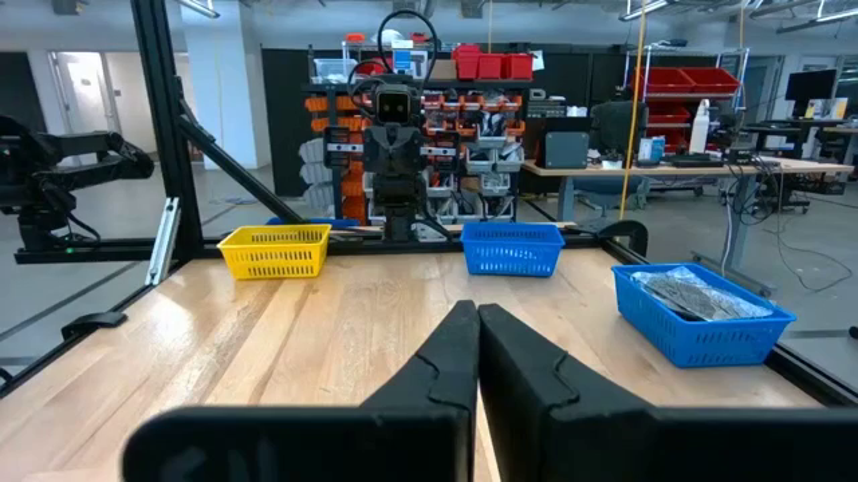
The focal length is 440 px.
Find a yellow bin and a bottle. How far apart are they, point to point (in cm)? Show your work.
Yellow bin: pixel (270, 252), depth ≈ 64.4 cm
Bottle: pixel (701, 119), depth ≈ 271.4 cm
Offset across the image ≈ 209.9 cm
Depth offset = 271.4 - 64.4 = 207.0 cm
Straight-line distance = sqrt(offset across the image^2 + depth offset^2) = sqrt(209.9^2 + 207.0^2) = 294.8 cm
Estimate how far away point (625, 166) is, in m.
2.18
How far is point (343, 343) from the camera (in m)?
0.48
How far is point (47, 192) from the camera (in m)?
0.70
